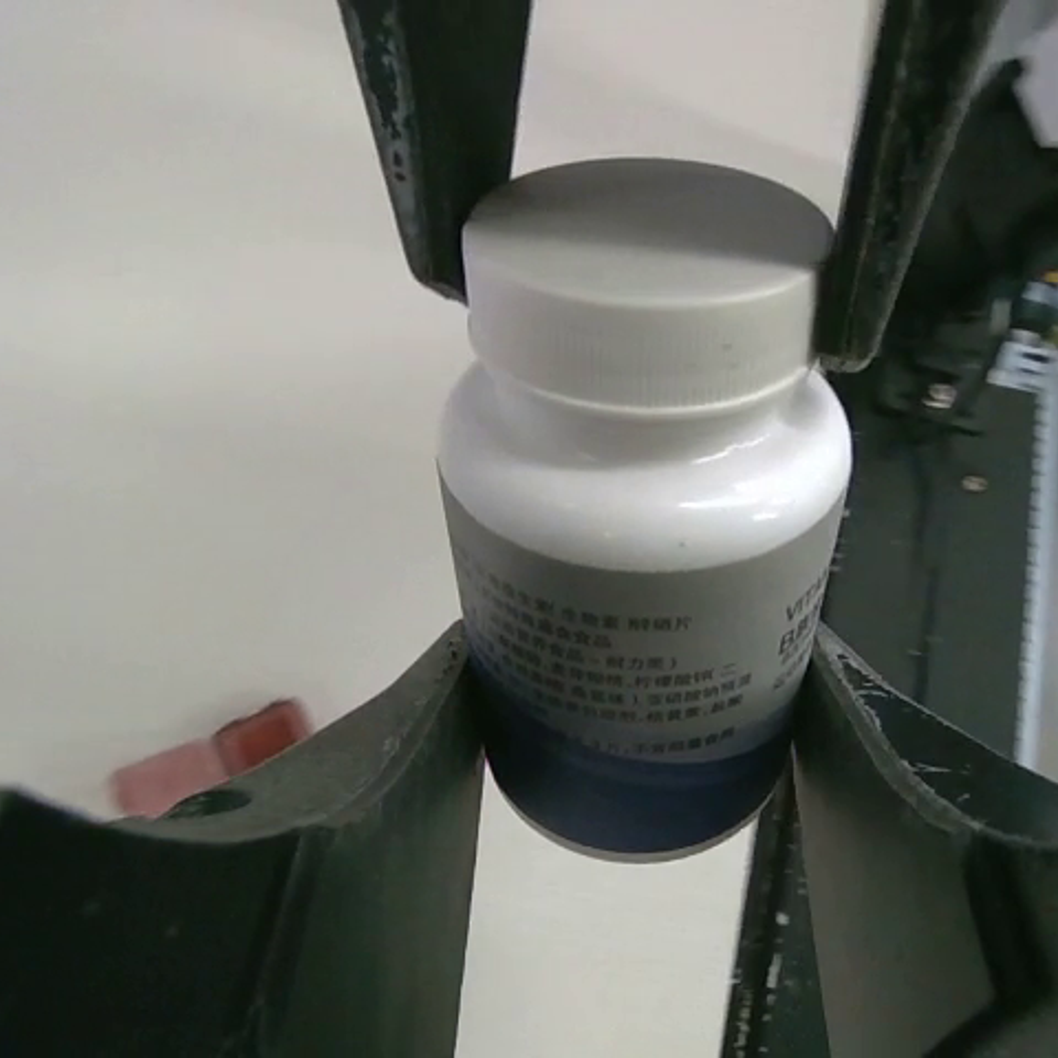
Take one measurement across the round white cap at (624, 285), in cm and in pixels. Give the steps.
Physical span ≈ 3.5 cm
Endpoints: (468, 285), (816, 285)
Apparent span = 816 - 468 = 348 px
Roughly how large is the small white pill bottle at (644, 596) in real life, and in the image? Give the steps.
Physical span ≈ 9.8 cm
Endpoints: (644, 159), (644, 858)
Apparent span = 858 - 159 = 699 px
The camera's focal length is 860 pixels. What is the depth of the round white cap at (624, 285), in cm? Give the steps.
Depth = focal length · physical span / apparent span = 860 · 3.5 / 348 = 8.6 cm
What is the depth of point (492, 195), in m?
0.097
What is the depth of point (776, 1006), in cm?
40.8
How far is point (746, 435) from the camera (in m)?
0.092
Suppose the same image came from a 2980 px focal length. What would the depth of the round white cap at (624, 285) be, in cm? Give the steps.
Depth = focal length · physical span / apparent span = 2980 · 3.5 / 348 = 30.0 cm
